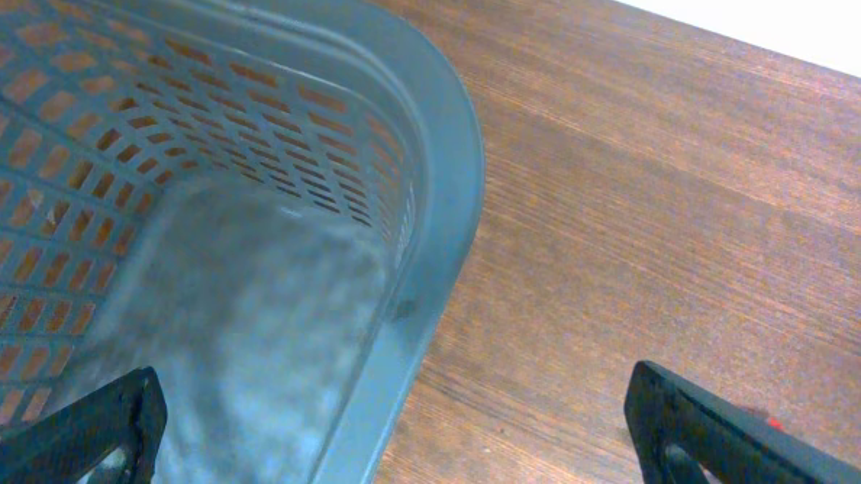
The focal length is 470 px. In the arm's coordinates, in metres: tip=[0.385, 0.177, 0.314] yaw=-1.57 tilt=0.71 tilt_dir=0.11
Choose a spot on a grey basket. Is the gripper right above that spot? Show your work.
Grey basket: pixel (89, 116)
Spot straight below the gripper: (406, 378)
Gap right in the picture: about -0.241 m
Gap up in the picture: about 0.166 m
Picture right, in the arm's axes = (cos(yaw), sin(yaw)) = (cos(-1.57), sin(-1.57)) = (0.001, -1.000)
Picture up, in the arm's axes = (-sin(yaw), cos(yaw)) = (1.000, 0.001)
Move = gap right * picture right + gap up * picture up = -0.241 * (0.001, -1.000) + 0.166 * (1.000, 0.001) = (0.166, 0.241) m
Target = tip + move = (0.385, 0.177) + (0.166, 0.241) = (0.551, 0.418) m
Length of the move = sqrt(0.166^2 + 0.241^2) = 0.293 m
Lined up (within 0.02 m)? 0.293 >= 0.02, so no
